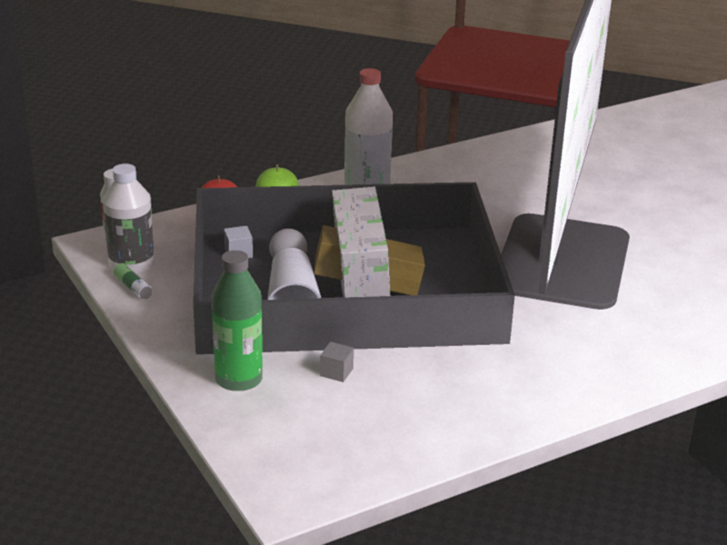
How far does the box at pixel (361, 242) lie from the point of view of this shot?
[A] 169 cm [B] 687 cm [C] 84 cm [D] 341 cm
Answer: [A]
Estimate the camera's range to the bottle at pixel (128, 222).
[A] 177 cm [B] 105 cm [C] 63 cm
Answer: [A]
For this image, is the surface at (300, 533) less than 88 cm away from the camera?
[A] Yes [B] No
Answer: [B]
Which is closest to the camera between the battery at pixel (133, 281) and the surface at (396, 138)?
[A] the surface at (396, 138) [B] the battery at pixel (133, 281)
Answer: [B]
